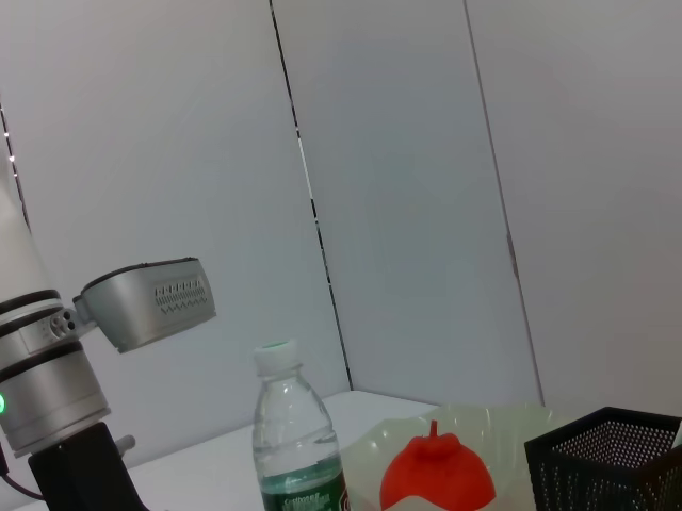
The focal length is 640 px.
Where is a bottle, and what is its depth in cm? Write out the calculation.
Location: (296, 458)
Edge pixels: (253, 438), (330, 423)
Span in pixels = sqrt((330 - 253)**2 + (438 - 423)**2) = 78 px
Real span ~ 5.4 cm
Depth = focal length * real span / span in pixels = 640 * 5.4 / 78 = 44.3 cm
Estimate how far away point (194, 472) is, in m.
0.782
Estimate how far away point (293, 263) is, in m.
0.997
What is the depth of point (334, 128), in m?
0.931
